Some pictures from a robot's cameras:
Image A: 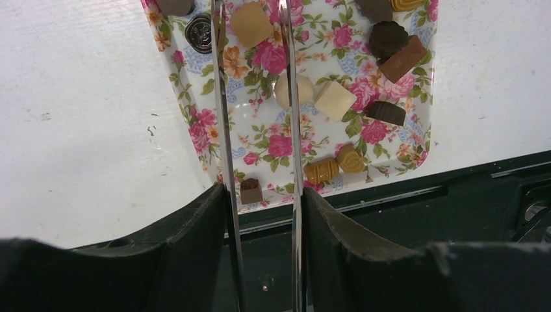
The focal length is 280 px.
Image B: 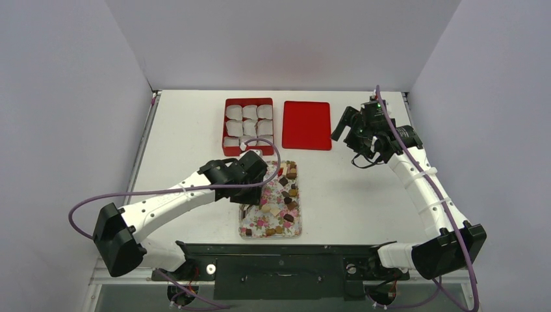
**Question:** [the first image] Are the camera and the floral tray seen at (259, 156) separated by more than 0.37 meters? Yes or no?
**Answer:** no

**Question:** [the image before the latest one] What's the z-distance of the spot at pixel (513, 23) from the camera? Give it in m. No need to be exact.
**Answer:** approx. 0.24 meters

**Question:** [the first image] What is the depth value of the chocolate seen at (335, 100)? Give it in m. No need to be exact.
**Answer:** approx. 0.24 meters

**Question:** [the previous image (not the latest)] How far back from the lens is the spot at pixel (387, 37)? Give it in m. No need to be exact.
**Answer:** approx. 0.22 meters

